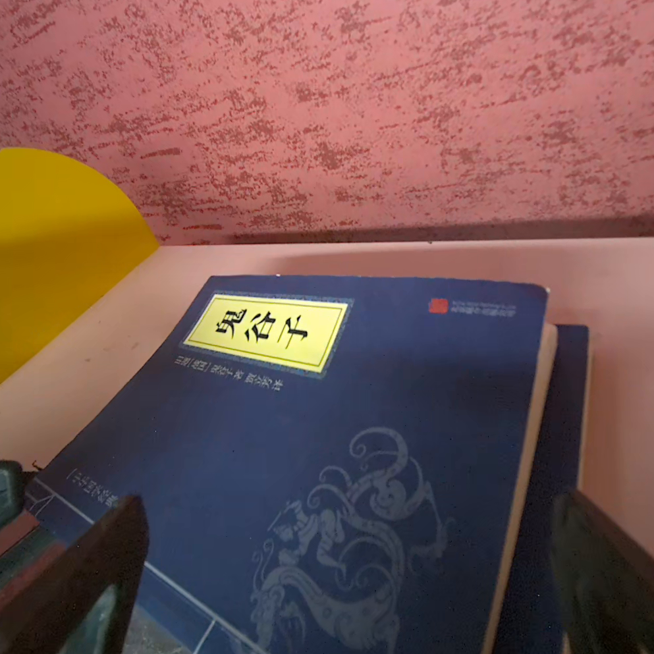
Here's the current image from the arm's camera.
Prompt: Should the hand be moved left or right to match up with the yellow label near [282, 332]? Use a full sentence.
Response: Compared with the jaws, the yellow label near [282, 332] is off to the left.

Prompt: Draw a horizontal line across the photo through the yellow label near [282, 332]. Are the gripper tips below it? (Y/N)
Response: Y.

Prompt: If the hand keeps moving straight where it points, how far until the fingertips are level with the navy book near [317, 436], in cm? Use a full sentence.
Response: Looking down the gripper's axis, the fingertips are behind the navy book near [317, 436] by 5 centimeters.

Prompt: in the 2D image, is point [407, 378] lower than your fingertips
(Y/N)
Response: N.

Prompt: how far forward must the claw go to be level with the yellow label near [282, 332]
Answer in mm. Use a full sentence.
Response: The forward distance from the fingertips along the gripper's pointing direction to the yellow label near [282, 332] is 105 millimeters.

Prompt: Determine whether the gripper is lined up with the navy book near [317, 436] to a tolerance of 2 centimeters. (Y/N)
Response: N

